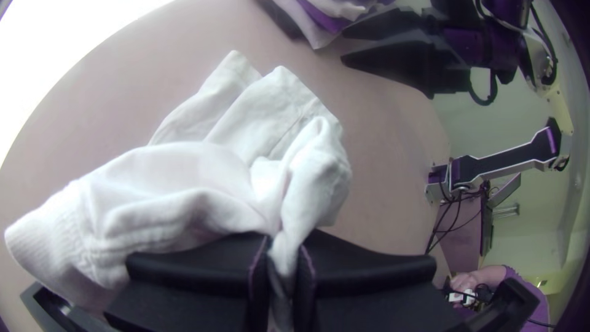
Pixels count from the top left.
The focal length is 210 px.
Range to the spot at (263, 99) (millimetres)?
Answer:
about 238 mm
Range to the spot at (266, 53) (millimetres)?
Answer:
about 295 mm
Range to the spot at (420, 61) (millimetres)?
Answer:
about 124 mm
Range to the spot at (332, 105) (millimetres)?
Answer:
about 332 mm
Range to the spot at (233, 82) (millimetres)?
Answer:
about 235 mm
